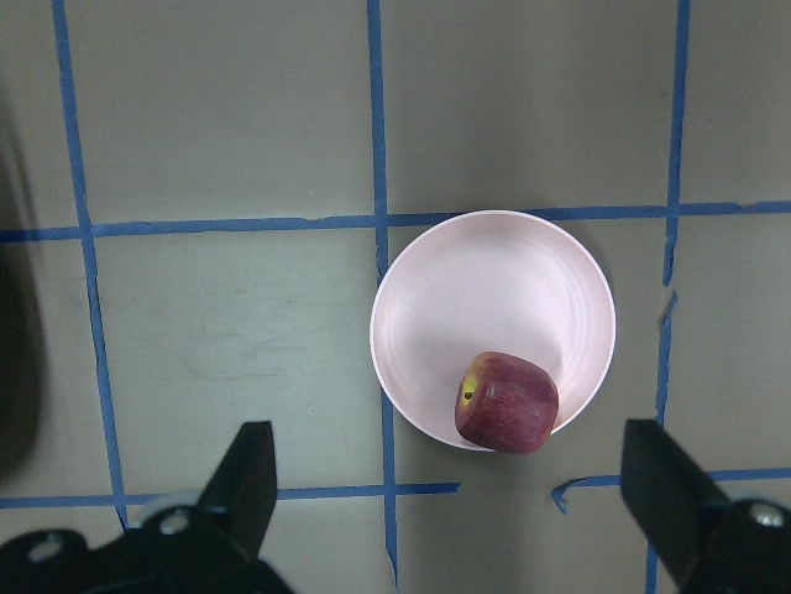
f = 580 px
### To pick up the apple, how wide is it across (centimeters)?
7.7cm

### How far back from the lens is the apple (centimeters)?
41.6cm

